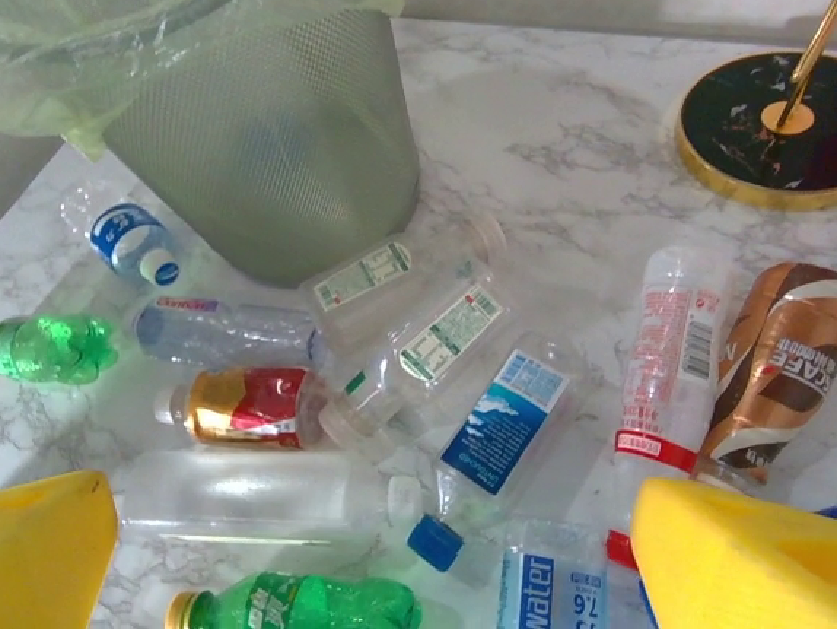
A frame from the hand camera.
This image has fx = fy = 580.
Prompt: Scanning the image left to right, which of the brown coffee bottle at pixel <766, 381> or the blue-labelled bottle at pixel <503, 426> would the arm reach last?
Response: the brown coffee bottle

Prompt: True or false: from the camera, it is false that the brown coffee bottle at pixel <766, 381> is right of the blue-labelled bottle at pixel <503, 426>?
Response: false

